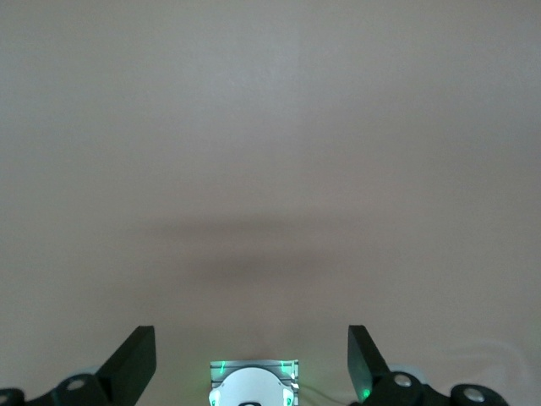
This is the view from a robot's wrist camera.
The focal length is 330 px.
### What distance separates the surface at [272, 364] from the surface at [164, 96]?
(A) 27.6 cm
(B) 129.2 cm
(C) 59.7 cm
(C)

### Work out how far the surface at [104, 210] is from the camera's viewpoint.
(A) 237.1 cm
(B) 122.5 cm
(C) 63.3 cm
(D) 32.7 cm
(C)

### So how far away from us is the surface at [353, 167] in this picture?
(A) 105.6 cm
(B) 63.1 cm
(B)

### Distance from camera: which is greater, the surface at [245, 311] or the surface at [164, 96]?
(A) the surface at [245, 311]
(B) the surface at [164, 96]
(A)

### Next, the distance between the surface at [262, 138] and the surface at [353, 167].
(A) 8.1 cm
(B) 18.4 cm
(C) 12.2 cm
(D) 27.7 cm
(B)

